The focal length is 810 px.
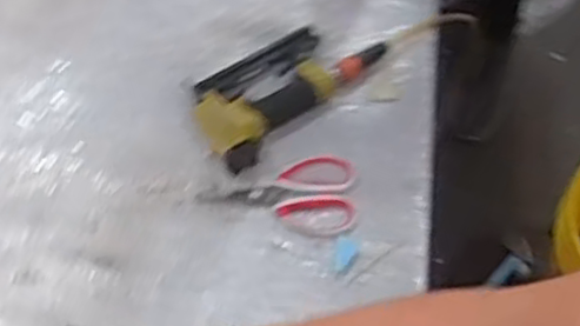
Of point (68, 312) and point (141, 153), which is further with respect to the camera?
point (141, 153)

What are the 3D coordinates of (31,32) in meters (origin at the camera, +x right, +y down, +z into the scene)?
(-0.340, -0.171, 1.053)

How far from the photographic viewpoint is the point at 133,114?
1022 mm

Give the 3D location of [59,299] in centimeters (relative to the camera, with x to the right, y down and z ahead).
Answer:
(-26.0, 15.4, 91.0)

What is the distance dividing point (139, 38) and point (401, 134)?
1.201ft

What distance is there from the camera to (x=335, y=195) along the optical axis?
0.955 m

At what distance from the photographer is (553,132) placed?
1673 millimetres

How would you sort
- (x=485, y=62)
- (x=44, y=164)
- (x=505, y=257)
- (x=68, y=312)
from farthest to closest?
(x=485, y=62) → (x=505, y=257) → (x=44, y=164) → (x=68, y=312)

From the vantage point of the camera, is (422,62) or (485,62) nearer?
(422,62)

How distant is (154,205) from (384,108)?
30.3 centimetres

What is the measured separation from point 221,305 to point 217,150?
7.64 inches

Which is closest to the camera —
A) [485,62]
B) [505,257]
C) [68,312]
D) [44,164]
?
[68,312]

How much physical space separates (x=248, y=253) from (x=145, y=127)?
21.8 cm

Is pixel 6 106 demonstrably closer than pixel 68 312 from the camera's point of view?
No

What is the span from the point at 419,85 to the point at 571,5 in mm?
926

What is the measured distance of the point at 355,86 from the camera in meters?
1.008

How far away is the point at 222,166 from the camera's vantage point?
0.979 m

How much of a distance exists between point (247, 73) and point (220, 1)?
0.396 feet

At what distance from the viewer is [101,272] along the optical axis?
3.100 feet

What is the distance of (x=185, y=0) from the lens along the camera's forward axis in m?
1.096

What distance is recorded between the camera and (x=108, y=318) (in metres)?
0.894

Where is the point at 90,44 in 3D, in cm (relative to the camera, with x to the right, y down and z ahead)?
(-26.2, -15.6, 105.6)

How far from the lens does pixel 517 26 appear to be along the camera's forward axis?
178.4 cm
